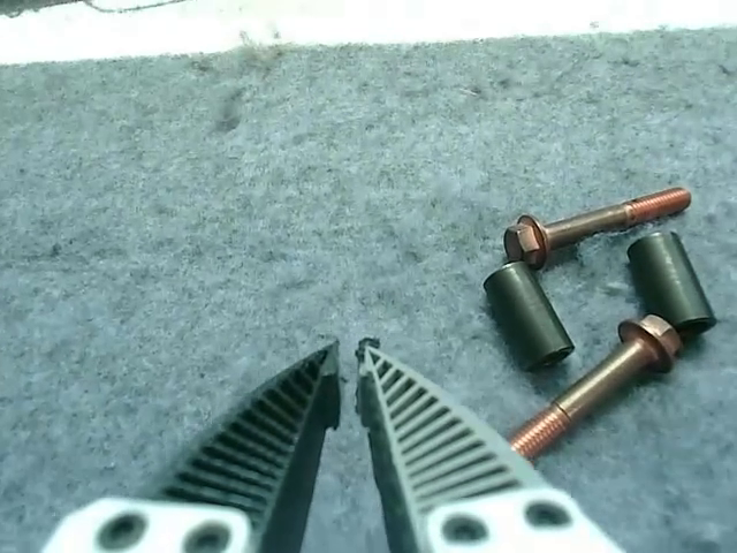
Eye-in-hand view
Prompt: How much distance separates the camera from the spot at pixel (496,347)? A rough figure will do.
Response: 0.18 meters

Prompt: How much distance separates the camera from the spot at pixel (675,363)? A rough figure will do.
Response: 0.18 meters

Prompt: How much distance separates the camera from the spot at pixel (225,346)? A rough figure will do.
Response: 0.19 meters

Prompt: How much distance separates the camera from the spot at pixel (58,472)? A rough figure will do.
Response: 0.18 meters

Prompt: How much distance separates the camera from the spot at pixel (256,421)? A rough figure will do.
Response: 0.10 meters

